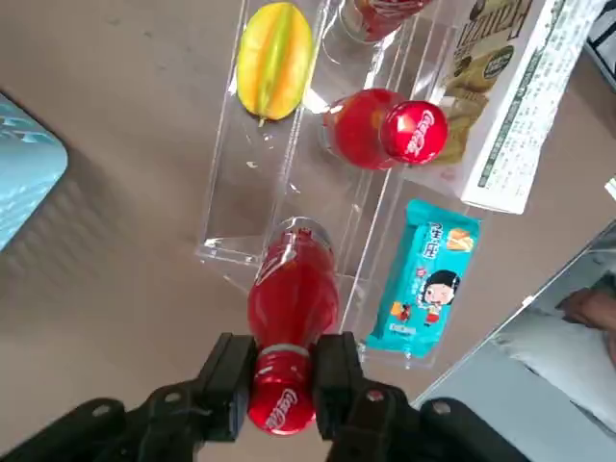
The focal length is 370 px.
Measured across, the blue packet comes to five centimetres.
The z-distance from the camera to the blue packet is twenty-six centimetres.
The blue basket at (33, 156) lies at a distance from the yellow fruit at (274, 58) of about twenty-three centimetres.
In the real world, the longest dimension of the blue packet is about eleven centimetres.
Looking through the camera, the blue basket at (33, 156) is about thirty-two centimetres away.
